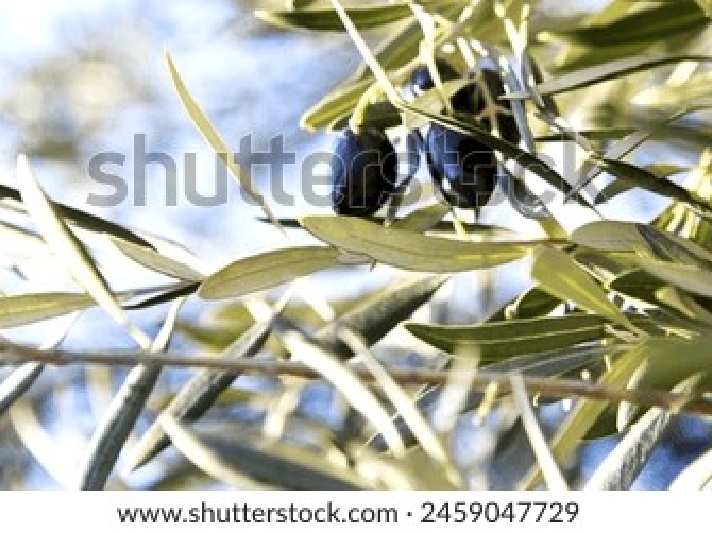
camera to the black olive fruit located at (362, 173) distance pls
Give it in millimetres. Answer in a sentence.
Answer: The estimated depth of the black olive fruit located at (362, 173) from the camera is 705 mm.
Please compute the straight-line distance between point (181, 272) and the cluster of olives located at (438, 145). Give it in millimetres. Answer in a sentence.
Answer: A string stretched from point (181, 272) to the cluster of olives located at (438, 145) would measure 73 mm.
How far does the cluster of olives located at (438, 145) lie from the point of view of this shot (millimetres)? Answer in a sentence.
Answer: The depth of the cluster of olives located at (438, 145) is 691 mm.
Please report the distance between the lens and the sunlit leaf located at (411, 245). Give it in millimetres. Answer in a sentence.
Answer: The depth of the sunlit leaf located at (411, 245) is 651 mm.
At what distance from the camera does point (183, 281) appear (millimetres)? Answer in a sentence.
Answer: As far as I can tell, point (183, 281) is 669 mm from the camera.
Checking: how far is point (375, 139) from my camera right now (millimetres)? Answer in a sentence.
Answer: The scene depth at point (375, 139) is 714 mm.
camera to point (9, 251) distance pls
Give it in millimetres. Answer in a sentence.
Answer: The scene depth at point (9, 251) is 712 mm.
